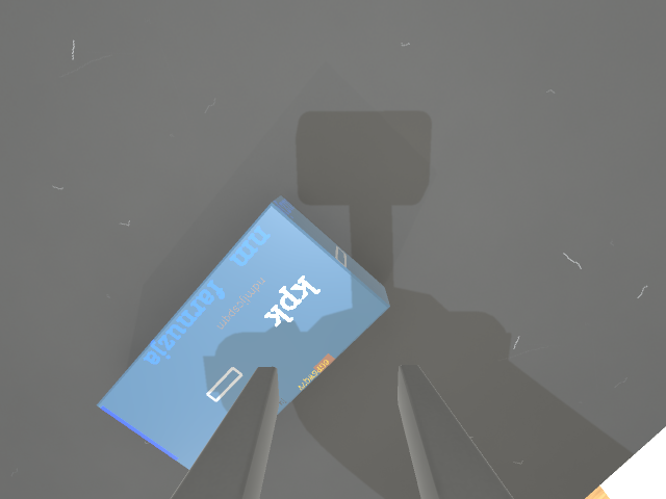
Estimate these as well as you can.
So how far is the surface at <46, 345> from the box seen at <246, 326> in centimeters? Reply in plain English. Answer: Straight-line distance, the surface at <46, 345> to the box seen at <246, 326>: 10.0cm.
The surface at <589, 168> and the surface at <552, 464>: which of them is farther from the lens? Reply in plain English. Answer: Of the surface at <589, 168> and the surface at <552, 464>, the more remote from the camera is the surface at <552, 464>.
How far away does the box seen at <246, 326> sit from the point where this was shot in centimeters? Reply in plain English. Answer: From where the picture was taken, the box seen at <246, 326> is about 13.3cm away.
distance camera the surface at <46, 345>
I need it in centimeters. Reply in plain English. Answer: The estimated depth of the surface at <46, 345> from the camera is 16.2cm.
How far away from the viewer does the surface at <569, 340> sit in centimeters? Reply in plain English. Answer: Along the camera's viewing axis, the surface at <569, 340> is 15.4cm out.
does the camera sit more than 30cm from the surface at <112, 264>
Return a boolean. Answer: false
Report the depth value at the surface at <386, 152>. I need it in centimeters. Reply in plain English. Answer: From the lens, the surface at <386, 152> is about 13.6cm away.
